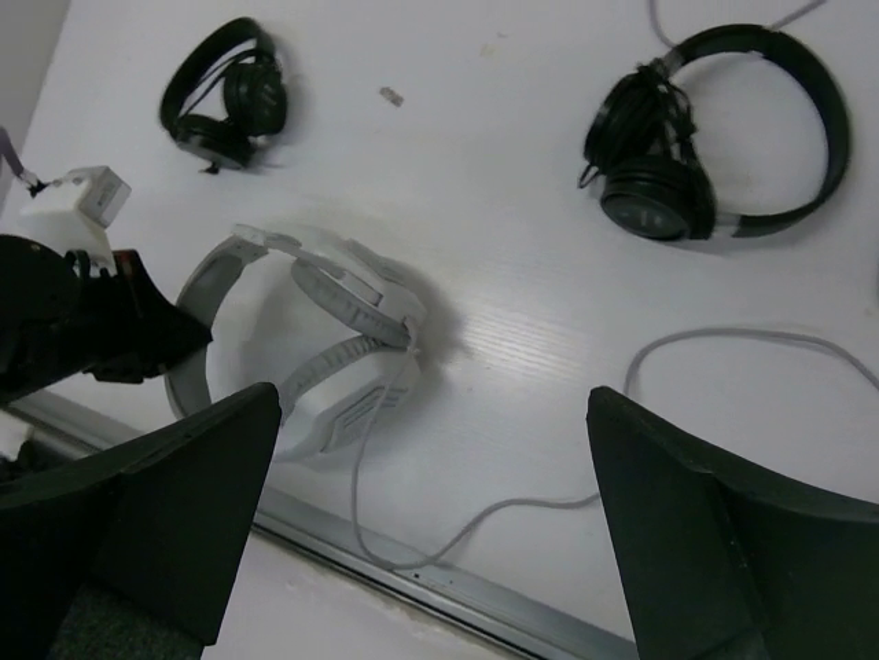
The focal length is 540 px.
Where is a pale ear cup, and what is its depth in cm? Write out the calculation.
Location: (361, 316)
Edge pixels: (291, 269), (406, 346)
Size in pixels = sqrt((406 - 291)^2 + (346 - 269)^2) = 138 px
True size: about 10.3 cm
Distance from the camera = focal length * true size / size in pixels = 540 * 10.3 / 138 = 40.3 cm
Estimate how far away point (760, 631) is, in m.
0.068
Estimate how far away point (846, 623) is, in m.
0.056
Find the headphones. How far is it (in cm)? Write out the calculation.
Location: (657, 193)
Edge pixels: (586, 137), (848, 127)
Size in pixels = sqrt((848 - 586)^2 + (137 - 127)^2) = 262 px
True size: about 17.1 cm
Distance from the camera = focal length * true size / size in pixels = 540 * 17.1 / 262 = 35.2 cm
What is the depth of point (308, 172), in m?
0.535
